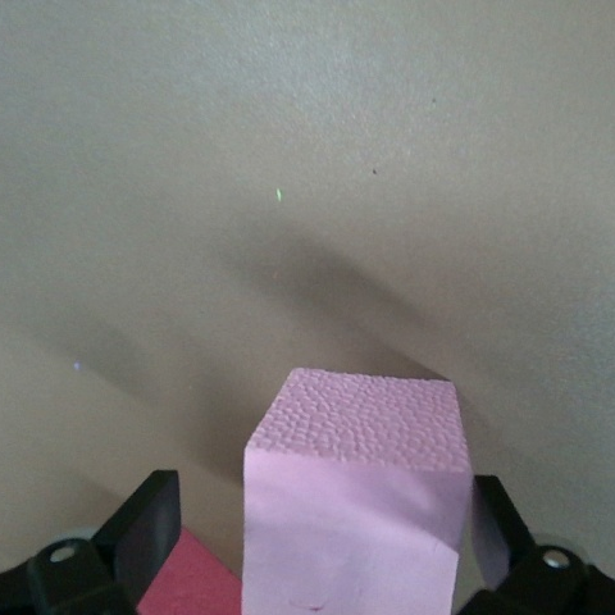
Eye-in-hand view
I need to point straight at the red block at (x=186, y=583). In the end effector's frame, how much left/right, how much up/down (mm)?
Left by 57 mm, down by 46 mm
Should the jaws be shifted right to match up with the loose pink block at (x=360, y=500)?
Yes
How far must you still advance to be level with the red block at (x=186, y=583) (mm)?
25 mm
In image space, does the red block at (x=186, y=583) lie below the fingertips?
Yes
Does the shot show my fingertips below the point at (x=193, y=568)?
No
